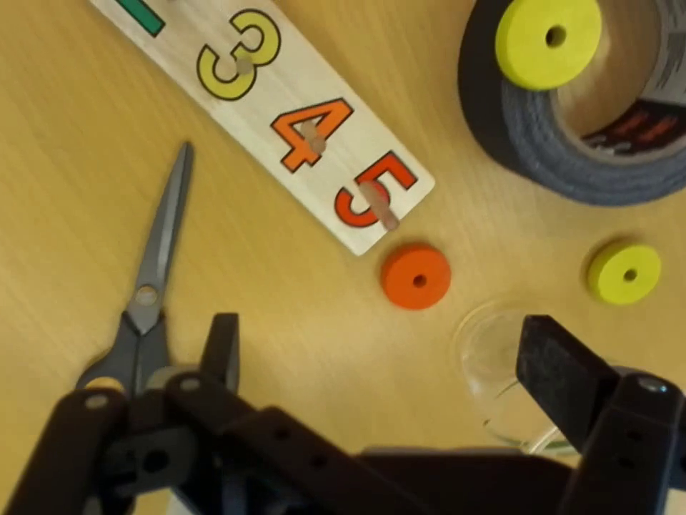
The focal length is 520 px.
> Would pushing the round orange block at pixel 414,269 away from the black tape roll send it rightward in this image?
No
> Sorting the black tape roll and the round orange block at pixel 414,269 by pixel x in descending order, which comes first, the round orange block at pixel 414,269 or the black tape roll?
The black tape roll
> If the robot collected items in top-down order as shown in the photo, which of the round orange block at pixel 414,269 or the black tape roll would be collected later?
The round orange block
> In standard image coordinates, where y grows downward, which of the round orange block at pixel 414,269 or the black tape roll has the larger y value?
The round orange block
